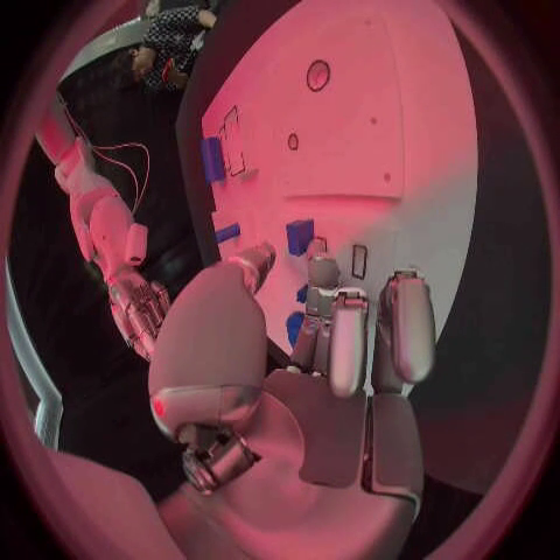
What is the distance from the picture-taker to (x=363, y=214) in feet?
0.365

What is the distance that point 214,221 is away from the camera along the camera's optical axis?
296 millimetres

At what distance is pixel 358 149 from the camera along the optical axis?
0.301ft

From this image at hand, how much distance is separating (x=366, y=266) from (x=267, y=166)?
0.128 m

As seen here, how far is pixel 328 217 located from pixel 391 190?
2.24 inches

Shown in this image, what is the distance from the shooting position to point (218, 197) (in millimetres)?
255

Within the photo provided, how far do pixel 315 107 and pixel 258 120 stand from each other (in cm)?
6.9

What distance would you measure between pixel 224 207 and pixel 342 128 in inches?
8.31

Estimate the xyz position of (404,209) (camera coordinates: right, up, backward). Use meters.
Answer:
(0.087, 0.041, -0.090)

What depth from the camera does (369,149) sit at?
87 millimetres

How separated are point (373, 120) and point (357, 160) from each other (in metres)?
0.027

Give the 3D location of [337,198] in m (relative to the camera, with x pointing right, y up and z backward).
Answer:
(0.046, 0.054, -0.122)

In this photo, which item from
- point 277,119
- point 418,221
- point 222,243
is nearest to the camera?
point 418,221

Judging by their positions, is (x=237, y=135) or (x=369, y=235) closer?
(x=369, y=235)

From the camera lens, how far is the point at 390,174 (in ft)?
0.279

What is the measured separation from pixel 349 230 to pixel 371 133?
0.064 metres

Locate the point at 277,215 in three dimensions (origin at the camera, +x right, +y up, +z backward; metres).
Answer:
(-0.007, 0.058, -0.173)

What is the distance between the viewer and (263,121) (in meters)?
0.132

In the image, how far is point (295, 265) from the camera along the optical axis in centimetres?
18.2

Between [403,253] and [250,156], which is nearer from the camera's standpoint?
[403,253]

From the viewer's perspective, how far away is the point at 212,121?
193 millimetres

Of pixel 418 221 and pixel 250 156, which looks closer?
pixel 418 221

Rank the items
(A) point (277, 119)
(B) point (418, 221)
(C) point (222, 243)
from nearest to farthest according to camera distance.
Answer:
(B) point (418, 221) < (A) point (277, 119) < (C) point (222, 243)
